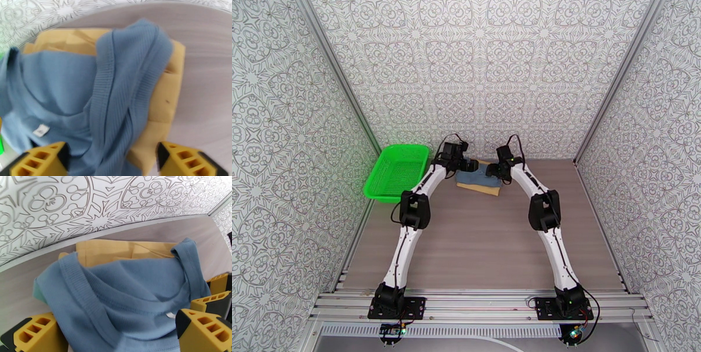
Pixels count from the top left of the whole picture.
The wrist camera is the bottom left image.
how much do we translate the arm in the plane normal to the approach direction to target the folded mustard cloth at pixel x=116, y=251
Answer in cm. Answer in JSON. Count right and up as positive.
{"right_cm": -0.7, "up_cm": 1.6}
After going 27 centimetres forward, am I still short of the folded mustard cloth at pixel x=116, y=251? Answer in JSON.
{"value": false}
